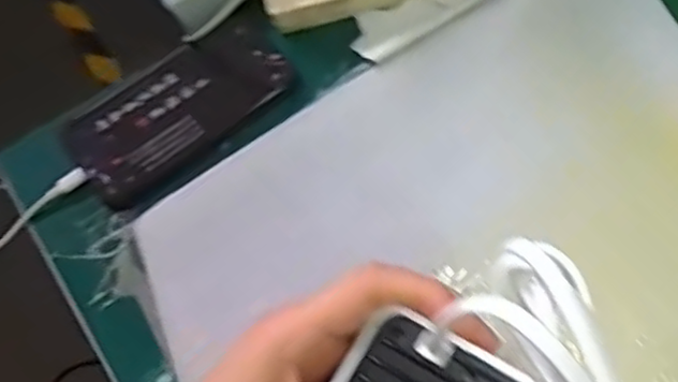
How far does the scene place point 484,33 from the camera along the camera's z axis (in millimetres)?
515

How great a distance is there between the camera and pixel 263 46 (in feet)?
1.779

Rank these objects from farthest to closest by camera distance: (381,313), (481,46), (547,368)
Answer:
(481,46) → (381,313) → (547,368)

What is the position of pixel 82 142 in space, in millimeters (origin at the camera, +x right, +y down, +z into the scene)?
(-174, -36, 543)

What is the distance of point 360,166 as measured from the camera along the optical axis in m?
0.528

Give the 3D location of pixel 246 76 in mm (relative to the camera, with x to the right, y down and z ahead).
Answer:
(-65, -84, 538)

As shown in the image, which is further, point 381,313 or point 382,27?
point 382,27

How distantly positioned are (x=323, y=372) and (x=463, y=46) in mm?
320

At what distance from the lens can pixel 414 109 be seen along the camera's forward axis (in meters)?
0.520

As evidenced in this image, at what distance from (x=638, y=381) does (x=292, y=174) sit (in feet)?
0.904

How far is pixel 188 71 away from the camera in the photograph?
547 millimetres

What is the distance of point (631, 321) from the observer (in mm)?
443

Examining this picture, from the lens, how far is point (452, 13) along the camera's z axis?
52.3 cm

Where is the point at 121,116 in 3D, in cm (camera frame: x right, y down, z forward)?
(-15.0, -5.5, 54.8)

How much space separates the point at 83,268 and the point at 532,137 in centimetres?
32.3

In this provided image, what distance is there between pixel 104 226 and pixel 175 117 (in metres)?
0.088

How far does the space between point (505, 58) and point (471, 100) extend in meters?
0.041

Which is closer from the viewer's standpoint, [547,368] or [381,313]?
[547,368]

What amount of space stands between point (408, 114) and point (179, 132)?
0.162 metres

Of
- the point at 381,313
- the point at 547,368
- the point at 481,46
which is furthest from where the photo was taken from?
the point at 481,46

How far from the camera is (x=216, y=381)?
0.260 meters

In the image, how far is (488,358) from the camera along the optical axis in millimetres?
257

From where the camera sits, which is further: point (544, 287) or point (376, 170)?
point (376, 170)
